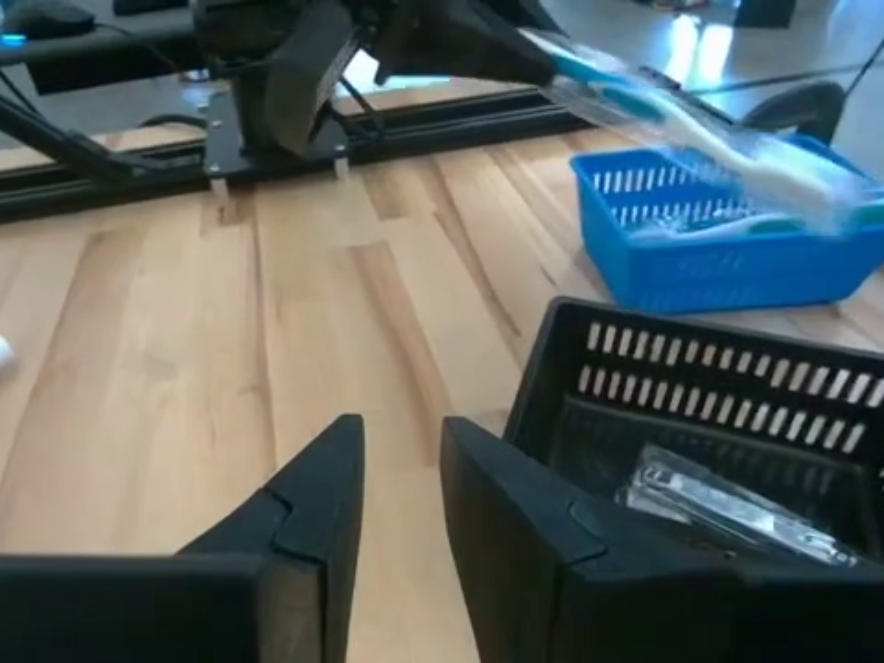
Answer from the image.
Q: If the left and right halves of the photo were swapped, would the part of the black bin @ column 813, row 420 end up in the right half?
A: no
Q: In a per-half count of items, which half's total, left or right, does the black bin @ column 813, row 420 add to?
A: right
